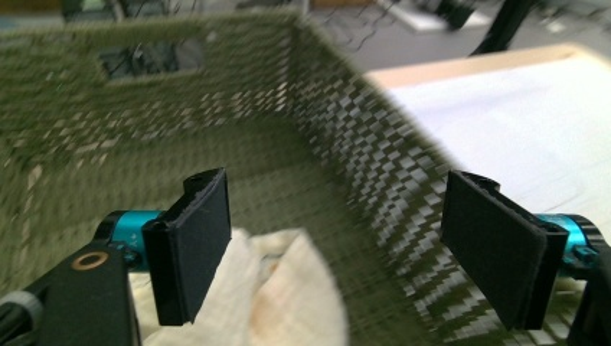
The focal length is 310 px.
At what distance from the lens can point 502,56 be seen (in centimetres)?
58.5

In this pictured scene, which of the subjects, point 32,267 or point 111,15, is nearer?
point 32,267

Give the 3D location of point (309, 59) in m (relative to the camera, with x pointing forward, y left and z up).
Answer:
(0.280, -0.003, 0.101)

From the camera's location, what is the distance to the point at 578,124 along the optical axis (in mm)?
428

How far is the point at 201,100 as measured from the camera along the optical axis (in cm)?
30.5

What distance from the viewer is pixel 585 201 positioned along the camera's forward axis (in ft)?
1.085

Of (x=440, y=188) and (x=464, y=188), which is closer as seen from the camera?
(x=464, y=188)

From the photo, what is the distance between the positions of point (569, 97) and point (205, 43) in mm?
535

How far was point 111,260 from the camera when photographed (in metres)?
0.063

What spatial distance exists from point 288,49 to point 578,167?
1.188 feet

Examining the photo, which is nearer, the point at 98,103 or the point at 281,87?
the point at 98,103

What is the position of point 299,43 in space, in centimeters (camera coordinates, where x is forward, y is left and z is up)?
(29.0, 0.6, 12.0)

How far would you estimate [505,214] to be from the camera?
7.4cm

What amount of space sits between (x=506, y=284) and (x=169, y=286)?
78 millimetres

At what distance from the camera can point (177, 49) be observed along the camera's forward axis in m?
1.707

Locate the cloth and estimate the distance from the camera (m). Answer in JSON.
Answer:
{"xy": [275, 289], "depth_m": 0.227}

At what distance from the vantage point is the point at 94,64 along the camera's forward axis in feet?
0.798

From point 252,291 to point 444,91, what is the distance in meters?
0.386
